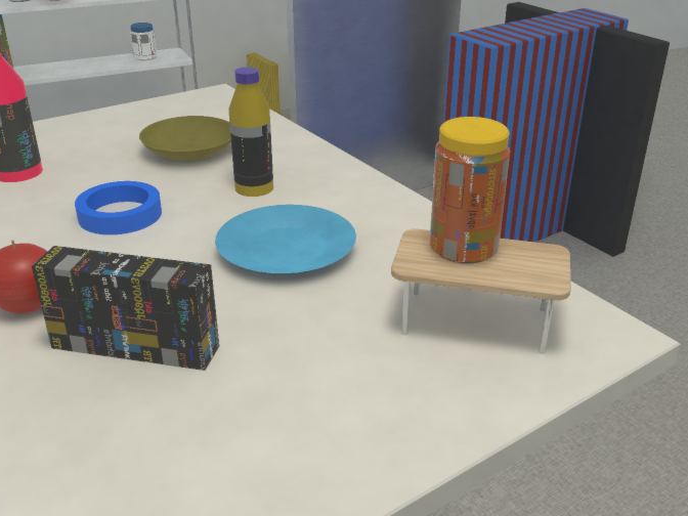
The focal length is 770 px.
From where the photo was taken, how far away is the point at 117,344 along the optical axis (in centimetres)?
73.2

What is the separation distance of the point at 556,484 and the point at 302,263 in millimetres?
1063

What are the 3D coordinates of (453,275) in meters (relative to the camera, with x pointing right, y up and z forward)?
(0.103, -0.017, 0.727)

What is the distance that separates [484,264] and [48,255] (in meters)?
0.410

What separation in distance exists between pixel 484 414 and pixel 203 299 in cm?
27.0

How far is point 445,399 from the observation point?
68.9 centimetres

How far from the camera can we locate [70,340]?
74.3cm

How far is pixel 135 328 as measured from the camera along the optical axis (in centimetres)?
71.6

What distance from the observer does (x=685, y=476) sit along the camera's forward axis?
1.692 m

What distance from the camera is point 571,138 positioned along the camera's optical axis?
2457mm

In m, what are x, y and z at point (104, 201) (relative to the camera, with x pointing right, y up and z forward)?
(-0.310, 0.074, 1.012)

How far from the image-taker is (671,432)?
5.939 ft

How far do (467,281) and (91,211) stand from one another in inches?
19.19

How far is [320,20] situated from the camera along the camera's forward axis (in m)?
2.364

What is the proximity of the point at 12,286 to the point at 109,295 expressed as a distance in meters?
0.128

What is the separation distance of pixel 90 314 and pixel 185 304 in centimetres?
10.0

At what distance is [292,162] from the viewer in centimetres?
113.6

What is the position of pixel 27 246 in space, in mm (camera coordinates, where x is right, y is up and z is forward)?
(-321, 12, 792)
